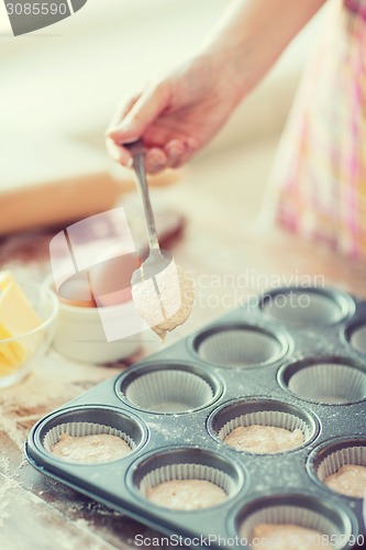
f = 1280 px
The segment joining the metal spoon at 154,248 and the white bowl at 92,333 has a length of 117 millimetres.
The dough on spoon at 167,301 sits 911 millimetres from the camera.
The distance from the camera to the metal spoon at 154,248 is 938 millimetres.
The distance between the camera and the paper liner at 292,519 comes out to 842 millimetres.
